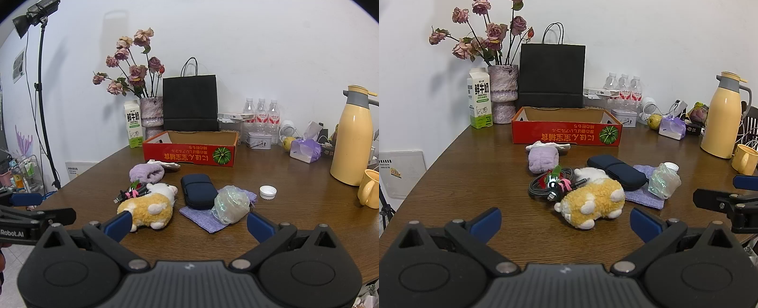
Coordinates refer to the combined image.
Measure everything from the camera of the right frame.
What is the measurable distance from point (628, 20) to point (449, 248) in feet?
3.379

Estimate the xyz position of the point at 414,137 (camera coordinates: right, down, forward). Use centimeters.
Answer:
(-81.8, -9.4, 83.8)

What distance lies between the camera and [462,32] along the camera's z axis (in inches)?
27.30

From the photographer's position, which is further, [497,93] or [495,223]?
[497,93]

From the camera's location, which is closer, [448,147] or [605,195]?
[605,195]

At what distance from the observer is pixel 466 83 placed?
0.794 meters

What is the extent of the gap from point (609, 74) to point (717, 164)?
597mm

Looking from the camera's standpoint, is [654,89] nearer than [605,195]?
No

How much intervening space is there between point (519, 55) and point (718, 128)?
0.848 m

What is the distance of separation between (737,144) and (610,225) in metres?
0.758

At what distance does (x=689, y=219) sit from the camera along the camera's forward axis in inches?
11.99

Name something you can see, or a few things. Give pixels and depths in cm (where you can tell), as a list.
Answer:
- yellow-and-white plush (591,200): 27.6 cm
- open red cardboard box (567,137): 58.7 cm
- black paper bag (551,76): 74.1 cm
- purple pouch (644,195): 36.6 cm
- dark blue case (617,170): 39.7 cm
- crumpled clear bag (664,180)

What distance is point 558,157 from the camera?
0.518 metres

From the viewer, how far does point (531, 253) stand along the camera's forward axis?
0.238 m

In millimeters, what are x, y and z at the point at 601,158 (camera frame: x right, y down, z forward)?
(76, 10, 456)

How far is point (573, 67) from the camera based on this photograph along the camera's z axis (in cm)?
73.3

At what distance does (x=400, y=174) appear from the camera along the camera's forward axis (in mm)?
888

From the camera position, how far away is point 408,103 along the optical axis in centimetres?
76.5
